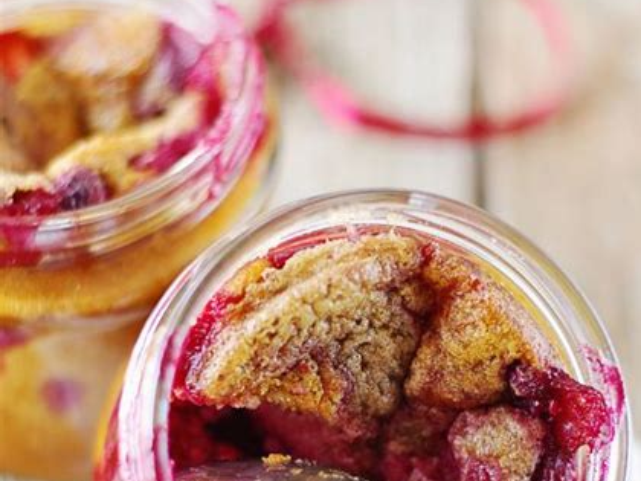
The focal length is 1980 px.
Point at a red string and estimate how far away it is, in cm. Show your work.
Pixel: (389, 124)
Edge pixels: (258, 38), (570, 69)
Apparent span = √((570 - 258)² + (69 - 38)²) = 314 px
Real span ≈ 7.0 cm
Depth = focal length × real span / apparent span = 1980 × 7.0 / 314 = 44.1 cm
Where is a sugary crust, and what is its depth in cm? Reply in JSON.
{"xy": [408, 425], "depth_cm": 32.7}
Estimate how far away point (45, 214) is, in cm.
33.7
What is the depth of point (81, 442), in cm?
37.5
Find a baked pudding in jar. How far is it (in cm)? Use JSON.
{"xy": [389, 413], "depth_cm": 32.6}
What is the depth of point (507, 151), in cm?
43.4
